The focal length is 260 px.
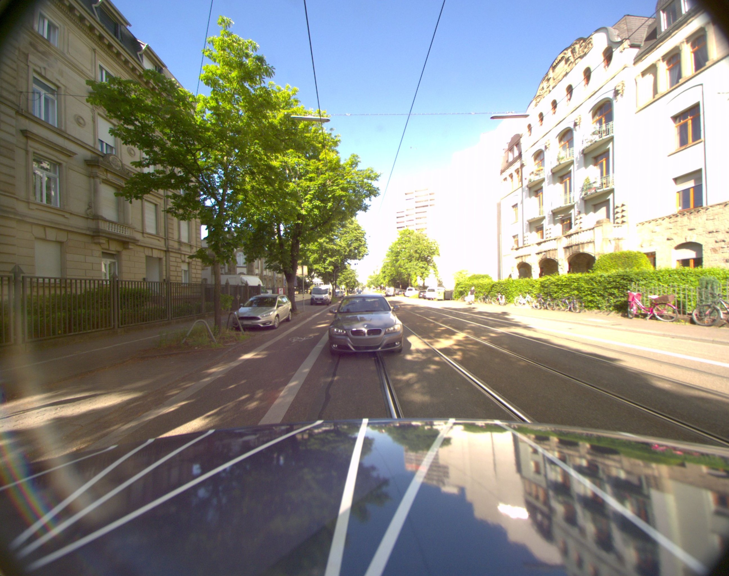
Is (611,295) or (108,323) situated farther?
(611,295)

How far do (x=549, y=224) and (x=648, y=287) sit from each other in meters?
13.9

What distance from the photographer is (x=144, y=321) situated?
34.9ft

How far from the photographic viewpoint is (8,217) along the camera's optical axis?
10.4 metres

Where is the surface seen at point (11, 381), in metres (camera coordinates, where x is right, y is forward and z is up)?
(-6.75, 4.87, -1.72)

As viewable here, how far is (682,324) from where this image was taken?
9007 mm

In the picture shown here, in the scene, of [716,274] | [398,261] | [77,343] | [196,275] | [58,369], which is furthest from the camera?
[398,261]

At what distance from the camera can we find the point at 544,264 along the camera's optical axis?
23.4 meters

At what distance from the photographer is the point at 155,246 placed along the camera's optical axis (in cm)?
1832

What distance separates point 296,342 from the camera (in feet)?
28.4

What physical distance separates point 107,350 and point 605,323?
1747 centimetres

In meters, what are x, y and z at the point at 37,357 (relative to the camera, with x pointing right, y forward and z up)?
(-8.45, 6.60, -1.71)

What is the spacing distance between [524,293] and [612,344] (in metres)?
13.2

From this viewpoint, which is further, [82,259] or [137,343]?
[82,259]

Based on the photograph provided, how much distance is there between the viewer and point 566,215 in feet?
69.3

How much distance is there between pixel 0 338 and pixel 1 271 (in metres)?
7.29

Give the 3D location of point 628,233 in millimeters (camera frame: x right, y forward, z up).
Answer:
(16499, 16107, 3585)

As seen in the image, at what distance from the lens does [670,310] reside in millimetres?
9194

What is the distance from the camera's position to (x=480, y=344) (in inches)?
293

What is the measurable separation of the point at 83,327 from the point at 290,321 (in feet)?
24.4

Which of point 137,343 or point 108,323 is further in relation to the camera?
point 108,323

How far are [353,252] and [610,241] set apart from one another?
1343 inches

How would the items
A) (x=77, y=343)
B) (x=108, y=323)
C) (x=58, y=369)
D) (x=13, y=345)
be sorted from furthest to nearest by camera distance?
(x=108, y=323), (x=77, y=343), (x=13, y=345), (x=58, y=369)
